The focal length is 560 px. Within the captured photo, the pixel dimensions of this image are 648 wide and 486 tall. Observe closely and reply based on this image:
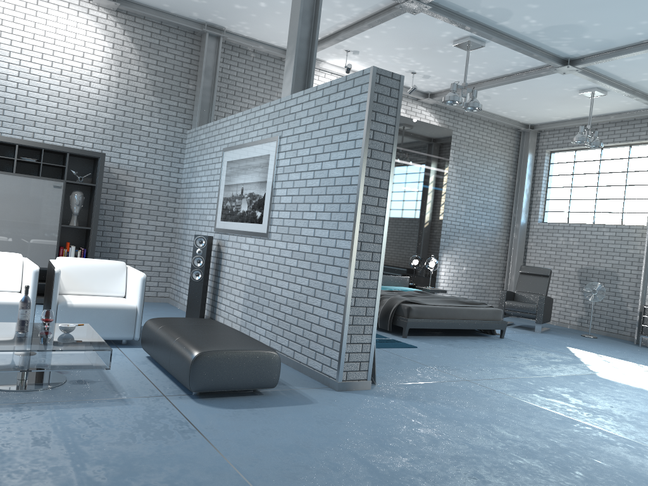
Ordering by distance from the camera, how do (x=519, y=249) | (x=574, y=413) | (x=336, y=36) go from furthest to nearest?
(x=519, y=249) > (x=336, y=36) > (x=574, y=413)

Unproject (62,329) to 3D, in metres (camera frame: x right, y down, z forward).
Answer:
(-1.79, 0.59, 3.83)

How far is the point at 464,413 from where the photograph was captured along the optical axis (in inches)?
160

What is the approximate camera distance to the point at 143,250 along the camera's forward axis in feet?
25.9

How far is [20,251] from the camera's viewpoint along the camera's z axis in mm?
6569

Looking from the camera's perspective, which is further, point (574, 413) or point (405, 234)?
point (405, 234)

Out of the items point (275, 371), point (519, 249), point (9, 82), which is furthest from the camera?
point (519, 249)

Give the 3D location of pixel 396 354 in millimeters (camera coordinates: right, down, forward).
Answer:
(781, 1204, 6051)

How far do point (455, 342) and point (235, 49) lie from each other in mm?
5304

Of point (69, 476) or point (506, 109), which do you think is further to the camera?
point (506, 109)

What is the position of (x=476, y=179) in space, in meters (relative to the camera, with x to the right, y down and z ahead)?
(3.06, -1.27, 11.24)

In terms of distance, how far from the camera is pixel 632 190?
10126 mm

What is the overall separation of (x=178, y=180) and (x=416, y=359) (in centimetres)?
433

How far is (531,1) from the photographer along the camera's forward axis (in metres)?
6.17

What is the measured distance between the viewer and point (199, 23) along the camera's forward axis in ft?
25.9

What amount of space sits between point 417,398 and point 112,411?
7.30 feet

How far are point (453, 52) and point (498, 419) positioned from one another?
566 cm

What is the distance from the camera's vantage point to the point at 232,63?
8.41 metres

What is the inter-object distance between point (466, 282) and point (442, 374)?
6197 millimetres

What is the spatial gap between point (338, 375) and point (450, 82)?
659 centimetres

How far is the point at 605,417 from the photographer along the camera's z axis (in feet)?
14.4

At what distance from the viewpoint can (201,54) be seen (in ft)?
26.2
